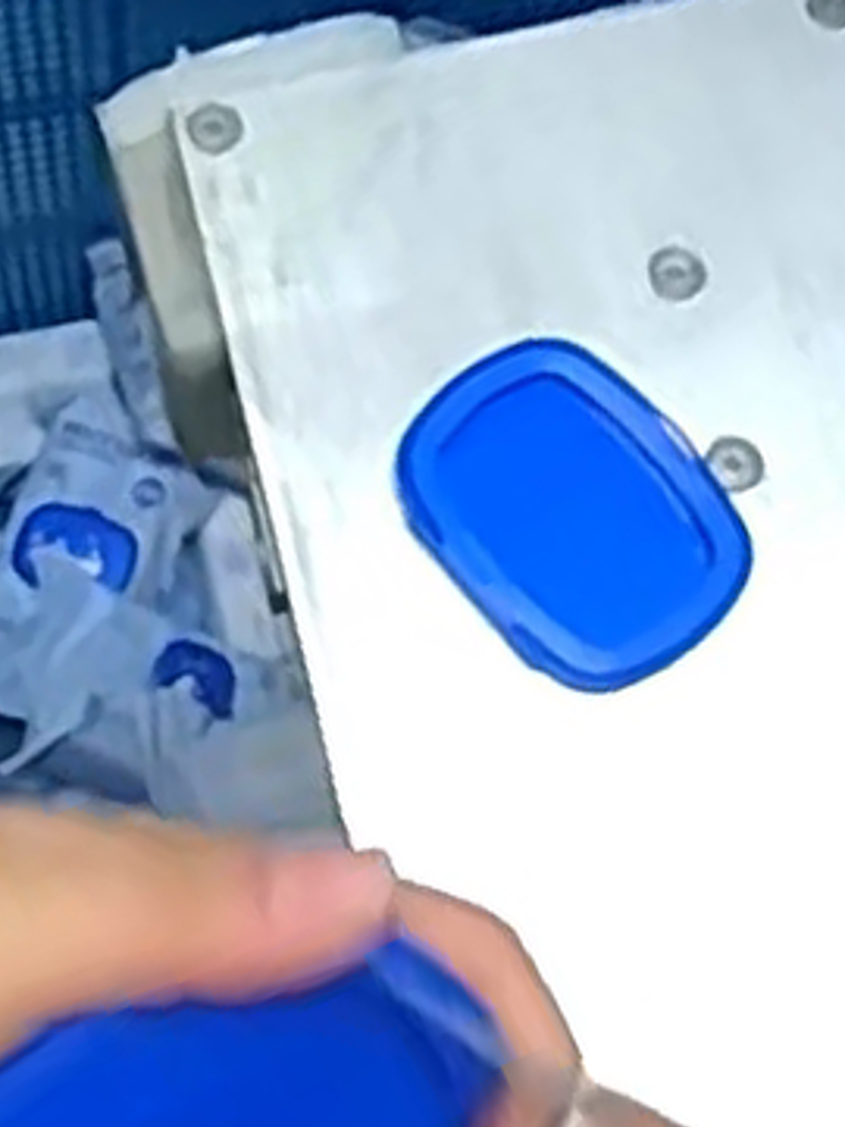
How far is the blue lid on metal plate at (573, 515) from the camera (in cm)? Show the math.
Edge pixels: (454, 376), (691, 650)
Real span ≈ 8.5 cm
Apparent span = √((691 - 454)² + (650 - 376)²) = 362 px
Focal length ≈ 1970 px
Depth = focal length · real span / apparent span = 1970 · 8.5 / 362 = 46.3 cm
